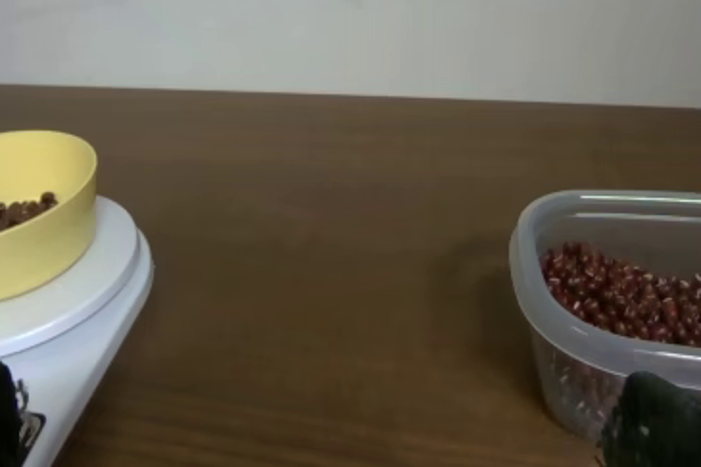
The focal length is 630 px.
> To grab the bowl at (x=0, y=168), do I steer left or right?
Left
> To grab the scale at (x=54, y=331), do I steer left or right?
Left
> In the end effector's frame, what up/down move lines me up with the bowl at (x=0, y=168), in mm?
Down: 85 mm
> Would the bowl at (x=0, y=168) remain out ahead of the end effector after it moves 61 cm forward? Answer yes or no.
No
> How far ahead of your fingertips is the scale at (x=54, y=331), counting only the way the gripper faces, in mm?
About 171 mm
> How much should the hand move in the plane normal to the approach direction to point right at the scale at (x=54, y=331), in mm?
Left: 132 mm and down: 128 mm
